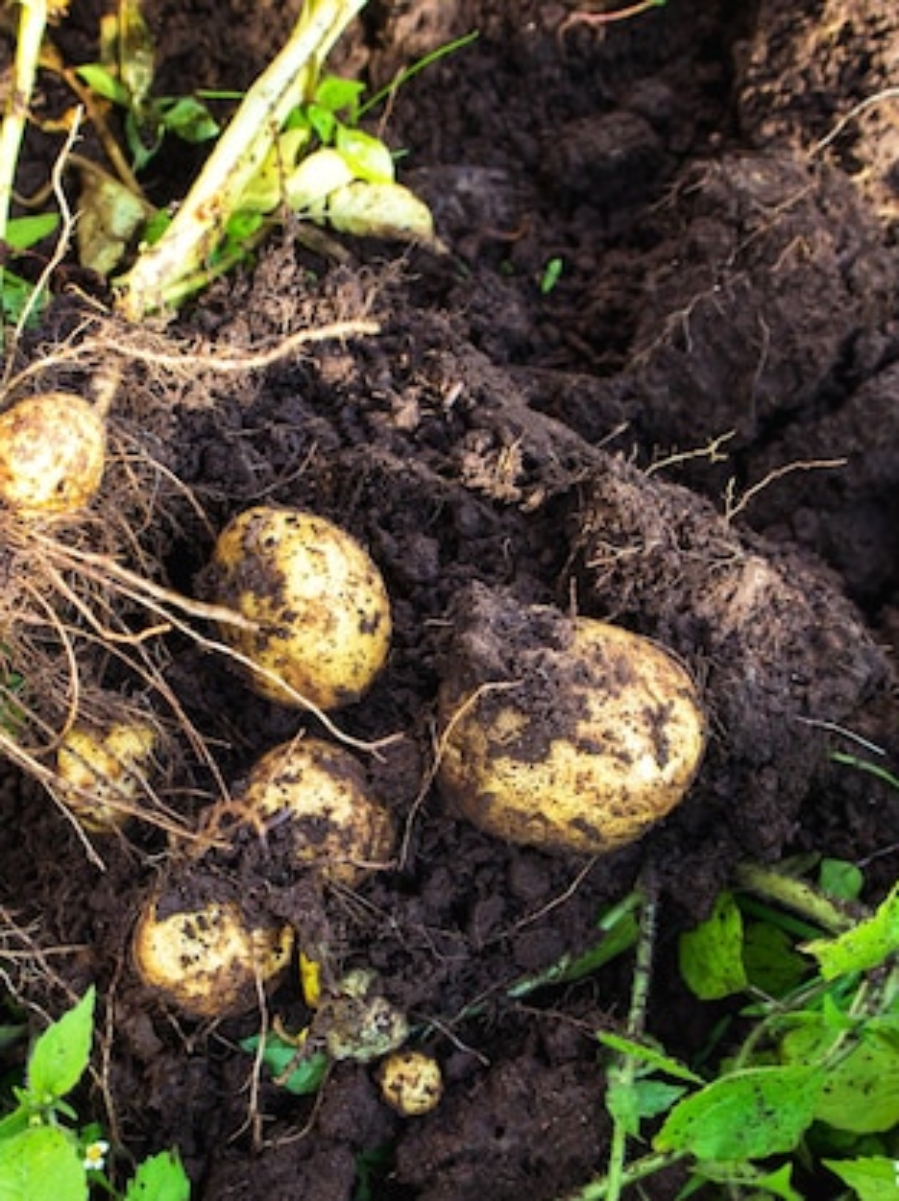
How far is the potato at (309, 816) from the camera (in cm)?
44.7
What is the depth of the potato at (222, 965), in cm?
43.8
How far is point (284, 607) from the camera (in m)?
0.453
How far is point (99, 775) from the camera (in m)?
0.466
